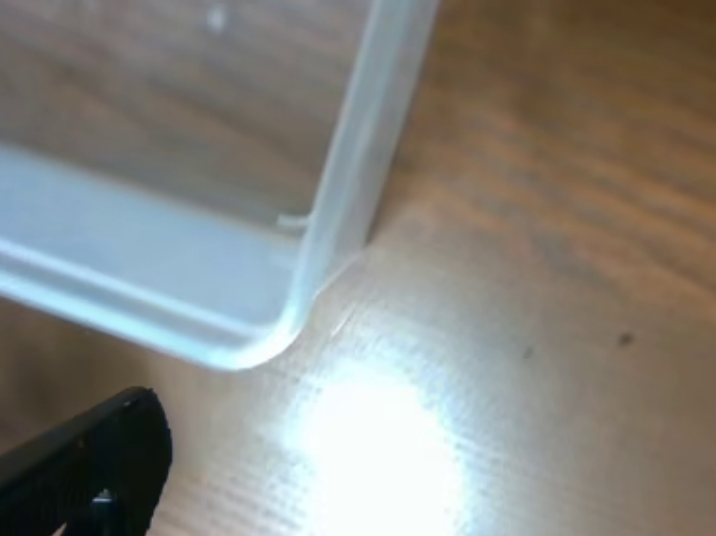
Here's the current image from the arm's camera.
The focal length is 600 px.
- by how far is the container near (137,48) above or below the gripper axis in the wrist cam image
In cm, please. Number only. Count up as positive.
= +3.1
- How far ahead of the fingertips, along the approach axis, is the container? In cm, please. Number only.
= 18.5
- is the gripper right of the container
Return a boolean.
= true
